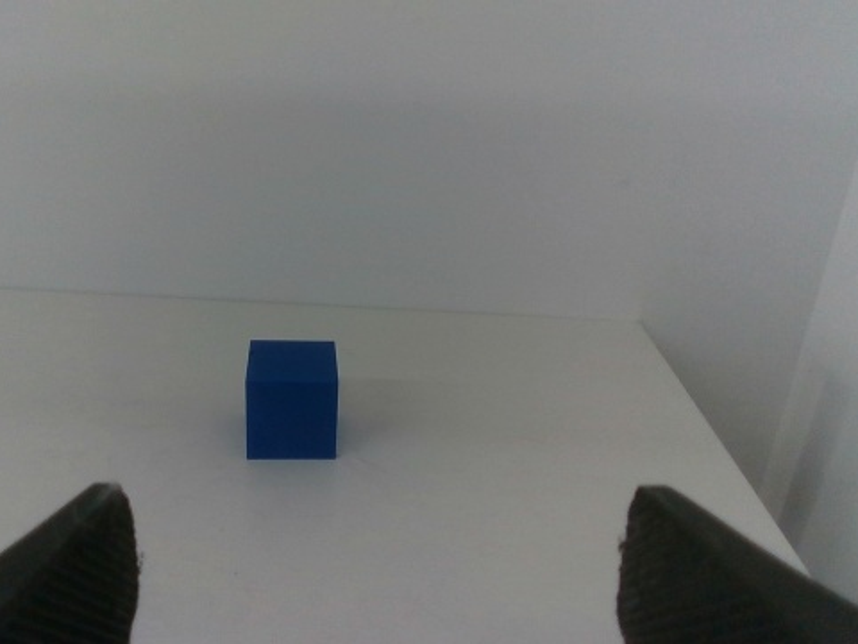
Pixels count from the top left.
Looking through the camera, the blue cube is about 17 inches away.
Side to side, the width of the blue cube is about 2 inches.
